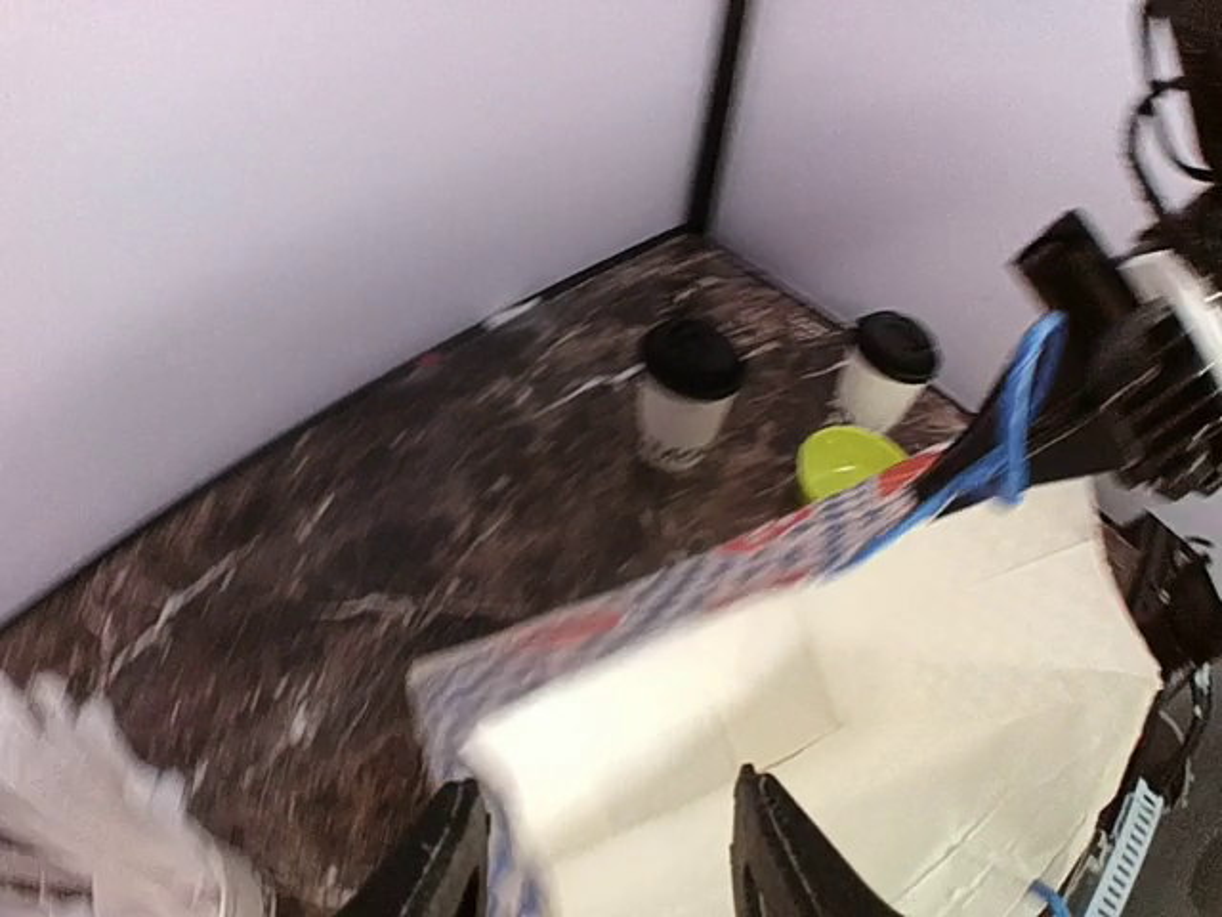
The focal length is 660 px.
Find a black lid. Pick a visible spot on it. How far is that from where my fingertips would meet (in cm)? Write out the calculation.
Where the fingertips would meet: at (610, 807), depth ≈ 9.2 cm
Black lid: at (690, 354), depth ≈ 49.9 cm
Forward = object depth − fingertip depth = 49.9 − 9.2 = 40.7 cm
Right of the fingertips ≈ 7.1 cm
Down from the fingertips ≈ -13.6 cm
Straight-line distance = √(forward² + right² + down²) = √(40.7² + 7.1² + (-13.6)²) = 43.5 cm
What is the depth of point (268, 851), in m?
0.352
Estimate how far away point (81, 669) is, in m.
0.411
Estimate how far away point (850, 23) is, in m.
0.593
